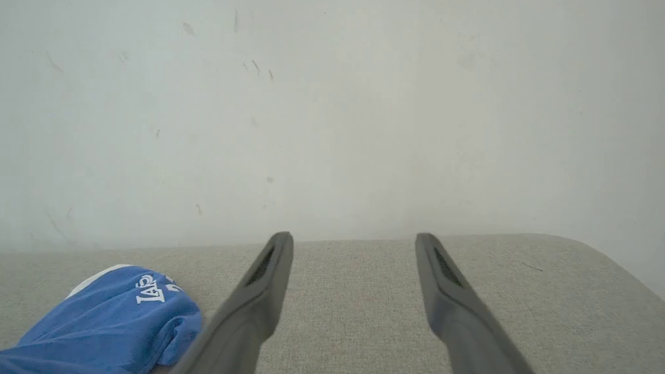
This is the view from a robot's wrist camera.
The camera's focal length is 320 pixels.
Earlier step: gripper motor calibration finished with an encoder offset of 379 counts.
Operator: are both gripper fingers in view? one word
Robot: Yes
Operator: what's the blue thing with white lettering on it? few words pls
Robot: a piece of fabric, likely a shirt
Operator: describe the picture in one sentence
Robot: Two grey gripper fingers reach over a flat grey-beige surface with a crumpled blue cloth at the left and a scuffed pale wall behind.
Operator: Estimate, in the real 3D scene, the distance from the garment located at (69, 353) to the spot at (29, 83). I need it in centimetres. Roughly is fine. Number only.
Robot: 45
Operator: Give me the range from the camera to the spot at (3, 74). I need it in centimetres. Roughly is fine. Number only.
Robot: 47
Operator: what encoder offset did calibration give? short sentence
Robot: The encoder offset was 379 counts.
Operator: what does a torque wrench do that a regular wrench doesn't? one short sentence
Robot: It lets you tighten a fastener to a specific torque.
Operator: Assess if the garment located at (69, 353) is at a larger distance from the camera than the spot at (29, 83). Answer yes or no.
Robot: no
